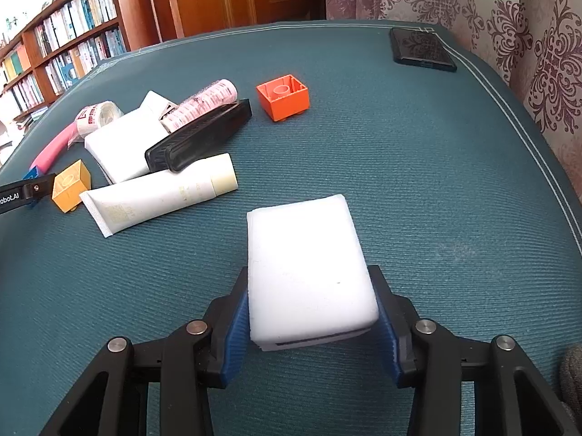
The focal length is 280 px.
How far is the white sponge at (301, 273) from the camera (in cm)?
10.6
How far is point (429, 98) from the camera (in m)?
0.23
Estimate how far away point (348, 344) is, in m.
0.11
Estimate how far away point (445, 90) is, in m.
0.24
